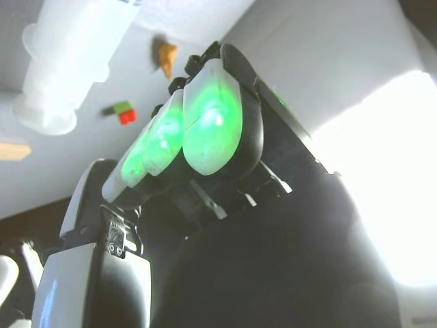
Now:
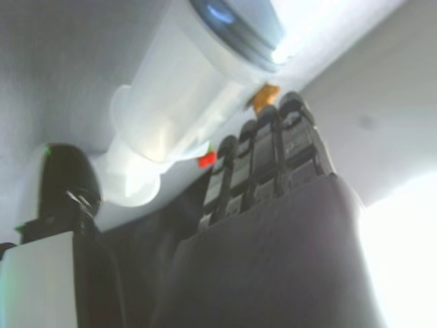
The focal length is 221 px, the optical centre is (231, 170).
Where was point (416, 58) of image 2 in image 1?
[299, 51]
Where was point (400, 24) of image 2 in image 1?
[288, 25]
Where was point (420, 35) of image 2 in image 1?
[301, 33]
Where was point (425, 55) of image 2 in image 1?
[305, 49]
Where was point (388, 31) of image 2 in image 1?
[280, 29]
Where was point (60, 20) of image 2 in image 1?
out of view
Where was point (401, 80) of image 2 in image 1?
[291, 68]
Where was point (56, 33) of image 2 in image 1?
out of view
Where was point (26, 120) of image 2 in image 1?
out of view
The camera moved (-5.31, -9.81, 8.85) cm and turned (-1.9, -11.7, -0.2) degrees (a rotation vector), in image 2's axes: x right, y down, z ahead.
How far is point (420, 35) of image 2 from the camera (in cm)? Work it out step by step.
In image 1: (301, 33)
Lens distortion: too large to triangulate
Depth by eye ≈ 34.3 cm
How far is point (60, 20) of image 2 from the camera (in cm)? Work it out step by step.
In image 1: out of view, so can't triangulate
Depth by eye ≈ 10.3 cm
